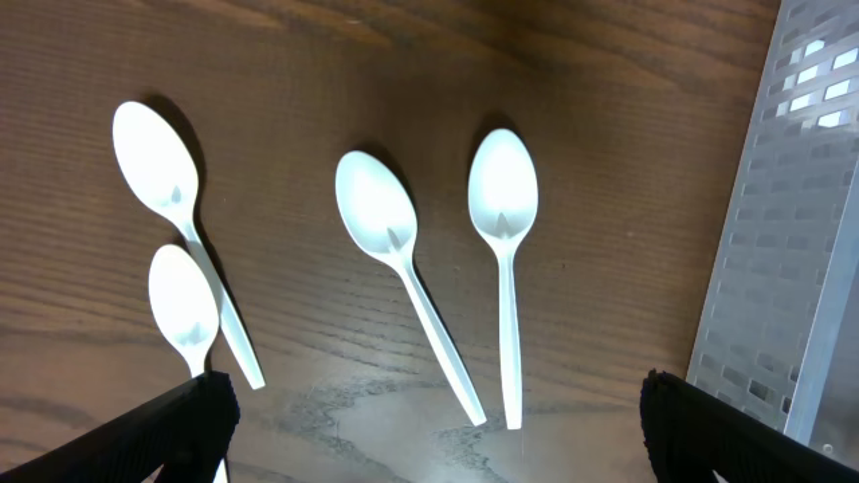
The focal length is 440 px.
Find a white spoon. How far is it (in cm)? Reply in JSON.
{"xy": [180, 293], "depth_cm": 23.6}
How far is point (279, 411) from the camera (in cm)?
25.0
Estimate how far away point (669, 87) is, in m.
0.24
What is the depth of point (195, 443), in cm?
8.2
